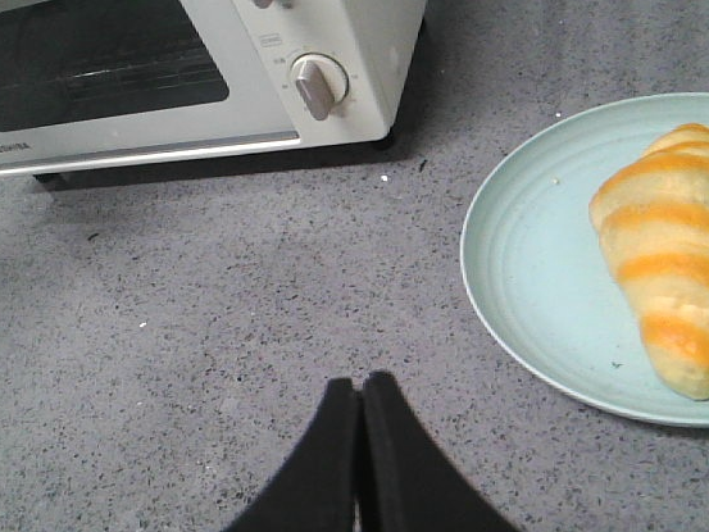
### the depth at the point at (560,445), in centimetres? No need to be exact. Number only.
28

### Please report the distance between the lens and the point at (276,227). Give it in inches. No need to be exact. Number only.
17

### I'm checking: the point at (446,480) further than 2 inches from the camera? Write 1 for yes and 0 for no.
1

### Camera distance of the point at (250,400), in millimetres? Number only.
344

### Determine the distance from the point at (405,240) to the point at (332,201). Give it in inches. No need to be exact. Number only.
3

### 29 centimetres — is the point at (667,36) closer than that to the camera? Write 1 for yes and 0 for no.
0

